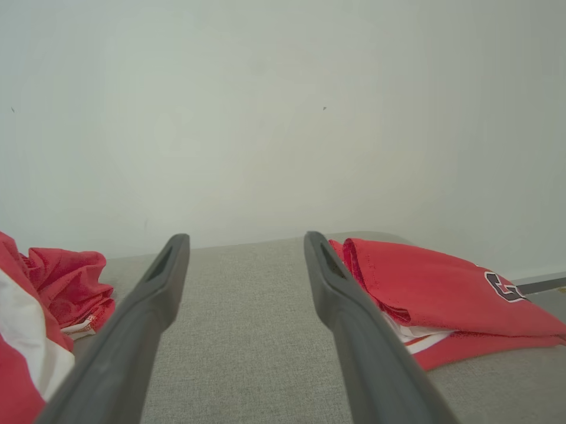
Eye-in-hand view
How far is it from the surface at (226, 385) over to the surface at (219, 72) in inches? No need to be exact. Answer: The distance is about 20 inches.
does the camera sit more than 30 inches from the surface at (244, 88)
Write 1 for yes and 0 for no. Answer: 0
Work out how far the surface at (226, 385) is from the camera's viewpoint. Give it in inches. No need to be exact. Answer: About 9 inches.
delta depth the surface at (327, 88) vs the surface at (364, 376) in inches? No need to be exact. Answer: Depth difference is 20 inches.
depth from camera for the surface at (527, 59)
Give it in inches. No need to be exact. Answer: It's about 24 inches away.
Tell me the distance between the surface at (527, 59) and the surface at (364, 376). Give it in inches. No need to be exact. Answer: Somewhere around 31 inches.
